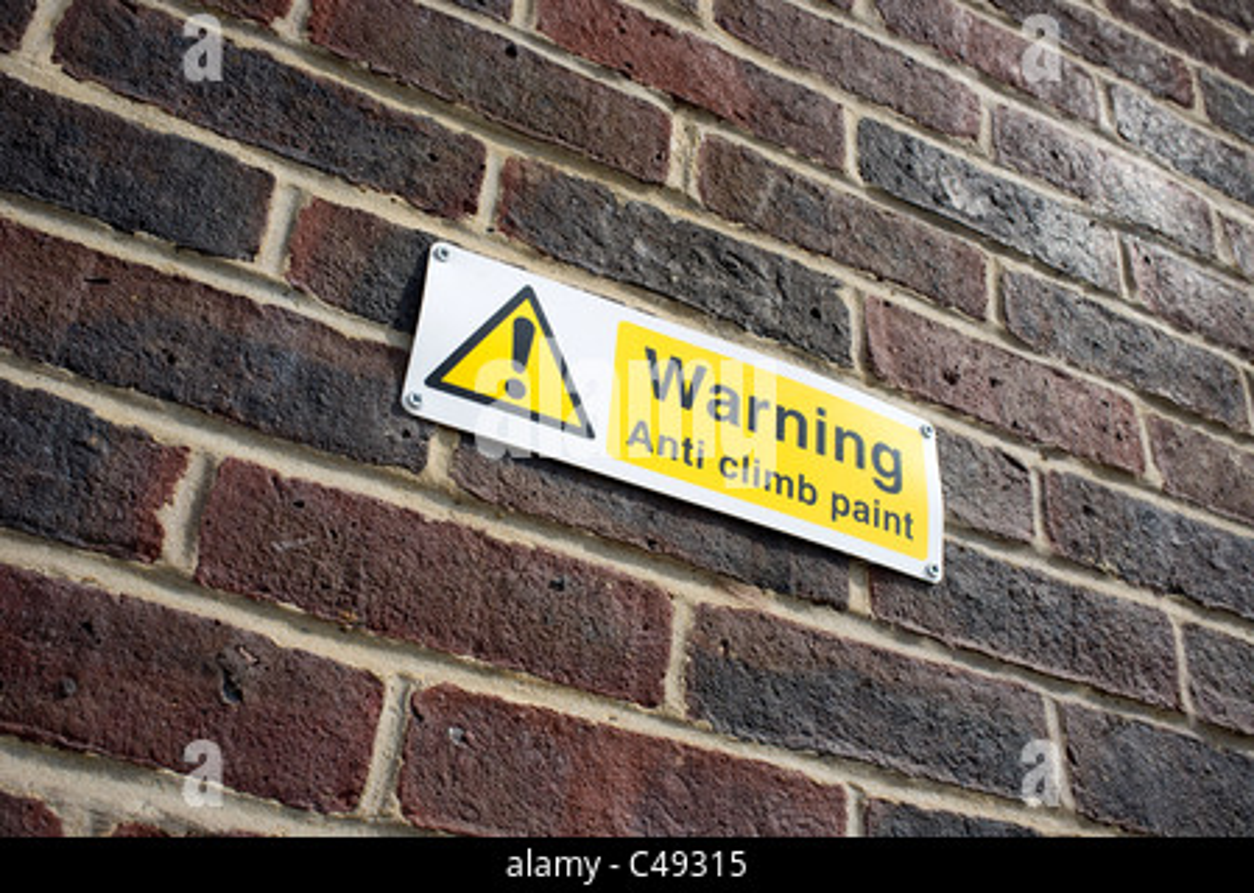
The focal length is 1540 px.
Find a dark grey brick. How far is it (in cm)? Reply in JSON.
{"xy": [858, 701], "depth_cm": 76.2}
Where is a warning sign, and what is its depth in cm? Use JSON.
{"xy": [674, 414], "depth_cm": 76.7}
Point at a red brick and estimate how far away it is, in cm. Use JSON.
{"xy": [431, 584], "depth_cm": 69.9}
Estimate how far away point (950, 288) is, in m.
0.889
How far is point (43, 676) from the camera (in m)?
0.630
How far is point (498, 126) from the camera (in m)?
0.793
